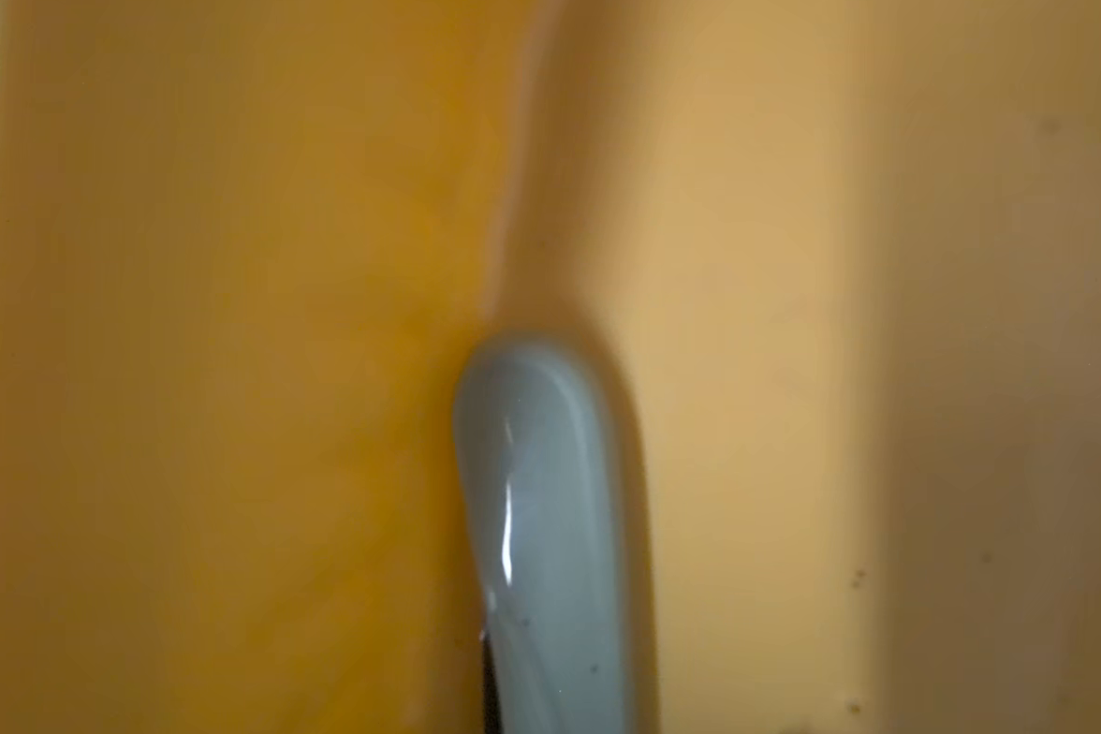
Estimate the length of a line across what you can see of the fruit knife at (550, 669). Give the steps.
True size ≈ 2.2 cm
Edge pixels: (486, 675), (633, 662)
Size in the image = sqrt((633 - 486)^2 + (675 - 662)^2) = 148 px
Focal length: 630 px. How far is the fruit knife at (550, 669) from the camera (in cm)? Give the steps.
Depth = focal length * true size / size in the image = 630 * 2.2 / 148 = 9.4 cm
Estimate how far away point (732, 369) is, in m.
0.091
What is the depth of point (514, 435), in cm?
8.9
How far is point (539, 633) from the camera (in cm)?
9.1
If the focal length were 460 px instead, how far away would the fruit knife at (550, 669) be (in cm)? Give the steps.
Depth = focal length * true size / size in the image = 460 * 2.2 / 148 = 6.8 cm
